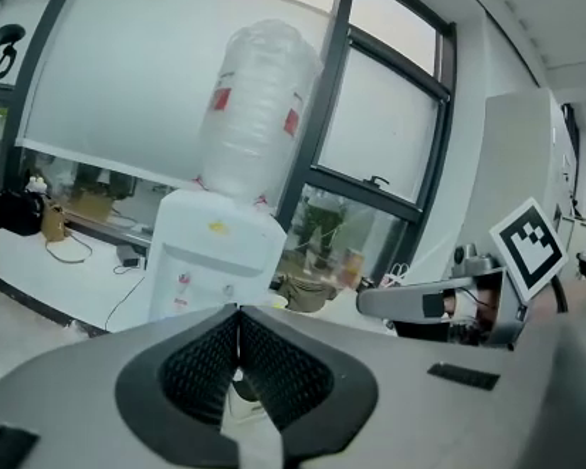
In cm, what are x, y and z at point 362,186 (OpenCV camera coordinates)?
(39.6, -25.8, 120.6)

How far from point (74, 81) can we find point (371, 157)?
1780 mm

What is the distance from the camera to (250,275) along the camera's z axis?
52.4 centimetres

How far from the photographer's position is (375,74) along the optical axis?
108.1 cm

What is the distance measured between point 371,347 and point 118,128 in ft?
4.19

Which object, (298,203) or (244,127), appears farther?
(298,203)

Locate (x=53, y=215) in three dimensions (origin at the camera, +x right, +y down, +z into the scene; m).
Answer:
(-1.088, -0.052, 0.598)

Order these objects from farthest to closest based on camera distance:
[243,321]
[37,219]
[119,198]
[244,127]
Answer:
[119,198] → [37,219] → [244,127] → [243,321]

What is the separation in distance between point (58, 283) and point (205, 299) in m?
0.77

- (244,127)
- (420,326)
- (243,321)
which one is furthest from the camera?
(244,127)

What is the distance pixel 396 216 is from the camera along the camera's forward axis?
1.44 metres

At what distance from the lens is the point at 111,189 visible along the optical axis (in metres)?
0.91

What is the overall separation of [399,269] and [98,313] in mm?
1749

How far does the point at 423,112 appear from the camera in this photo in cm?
125.6

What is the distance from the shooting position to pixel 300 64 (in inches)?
17.35

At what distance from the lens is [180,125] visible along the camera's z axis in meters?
0.87

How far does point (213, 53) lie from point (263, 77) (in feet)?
2.47

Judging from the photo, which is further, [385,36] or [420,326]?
[385,36]

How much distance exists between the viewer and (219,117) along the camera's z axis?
1.422ft

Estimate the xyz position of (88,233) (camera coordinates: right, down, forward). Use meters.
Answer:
(-1.078, 0.031, 0.821)

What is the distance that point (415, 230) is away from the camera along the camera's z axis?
1430 mm

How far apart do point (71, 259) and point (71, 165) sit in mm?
653

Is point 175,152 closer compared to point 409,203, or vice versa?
point 175,152
